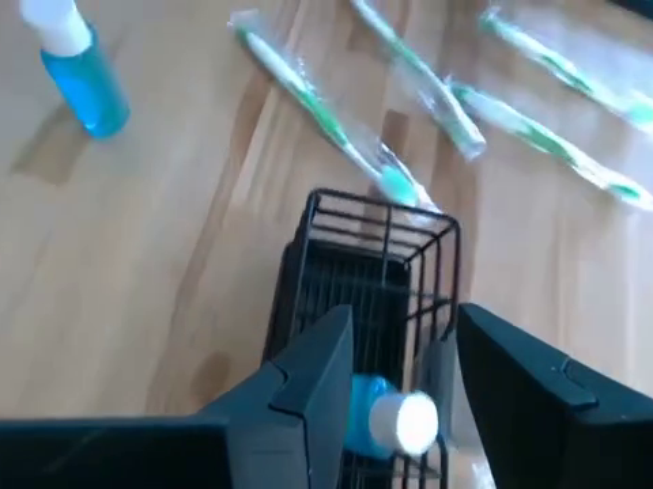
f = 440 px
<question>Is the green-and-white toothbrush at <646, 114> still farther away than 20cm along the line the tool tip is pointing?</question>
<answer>yes</answer>
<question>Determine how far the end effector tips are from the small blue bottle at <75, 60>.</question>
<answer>22.3cm</answer>
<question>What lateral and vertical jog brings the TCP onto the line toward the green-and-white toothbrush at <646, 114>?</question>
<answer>right by 25.4cm; up by 2.5cm</answer>
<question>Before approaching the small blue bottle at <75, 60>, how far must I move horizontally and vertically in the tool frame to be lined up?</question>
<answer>left by 15.9cm; up by 6.5cm</answer>
